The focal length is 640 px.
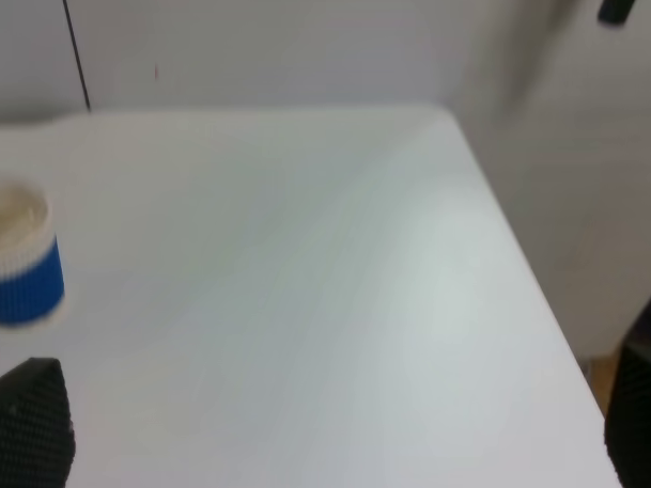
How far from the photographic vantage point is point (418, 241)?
56.9 cm

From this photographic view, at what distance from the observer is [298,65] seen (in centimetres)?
67.1

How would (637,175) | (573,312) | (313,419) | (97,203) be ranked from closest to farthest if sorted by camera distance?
(313,419), (97,203), (637,175), (573,312)

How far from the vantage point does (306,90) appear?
0.69 m

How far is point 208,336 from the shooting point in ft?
1.55

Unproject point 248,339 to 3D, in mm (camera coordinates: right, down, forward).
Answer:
(-57, 70, 475)

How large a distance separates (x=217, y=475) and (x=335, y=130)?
41.3 cm

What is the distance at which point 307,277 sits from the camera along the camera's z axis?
20.77 inches

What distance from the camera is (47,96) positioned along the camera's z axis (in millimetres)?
654

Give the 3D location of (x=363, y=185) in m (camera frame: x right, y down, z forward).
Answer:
(0.037, -0.057, 0.627)

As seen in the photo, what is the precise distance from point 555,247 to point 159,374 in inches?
26.82

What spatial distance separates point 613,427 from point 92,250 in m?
0.48

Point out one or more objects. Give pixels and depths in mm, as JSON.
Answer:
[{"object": "blue-banded cup", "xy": [17, 257], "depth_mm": 414}]

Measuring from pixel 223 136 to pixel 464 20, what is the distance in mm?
273

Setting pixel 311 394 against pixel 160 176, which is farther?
pixel 160 176

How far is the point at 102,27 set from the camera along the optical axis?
2.003 feet

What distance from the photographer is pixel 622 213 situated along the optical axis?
36.06 inches

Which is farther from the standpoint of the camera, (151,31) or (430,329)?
(151,31)
